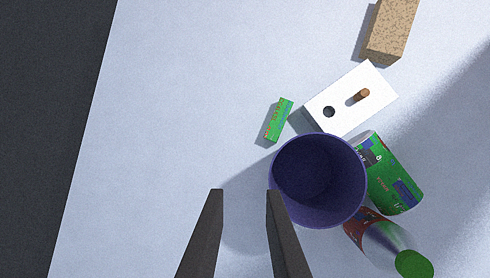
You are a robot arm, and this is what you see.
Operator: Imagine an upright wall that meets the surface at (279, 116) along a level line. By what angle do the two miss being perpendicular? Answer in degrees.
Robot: 0
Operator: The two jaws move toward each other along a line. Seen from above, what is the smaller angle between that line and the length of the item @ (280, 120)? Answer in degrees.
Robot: 67
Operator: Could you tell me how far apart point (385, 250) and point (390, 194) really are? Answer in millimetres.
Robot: 98
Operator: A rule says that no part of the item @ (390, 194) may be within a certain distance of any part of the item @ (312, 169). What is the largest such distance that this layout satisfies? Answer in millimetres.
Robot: 8
